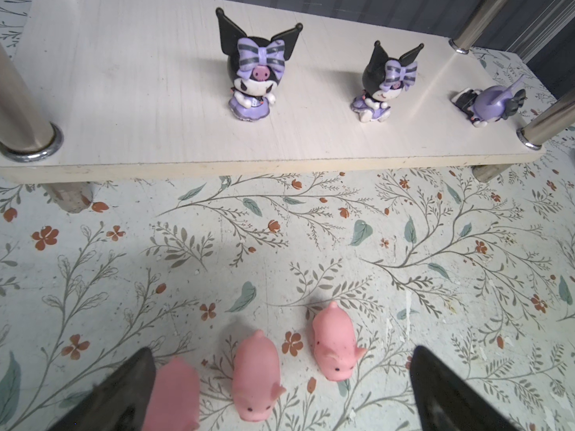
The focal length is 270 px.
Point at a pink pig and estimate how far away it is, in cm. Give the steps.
Pixel: (256, 383)
Opposite edges: (233, 381), (280, 371)
Size in the image = √((280 - 233)² + (381 - 371)²) = 48 px
True size ≈ 3.0 cm
Depth = focal length · true size / size in the image = 270 · 3.0 / 48 = 16.9 cm
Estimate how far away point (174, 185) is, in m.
0.240
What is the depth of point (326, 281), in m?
0.234
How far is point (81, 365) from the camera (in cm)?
16.7
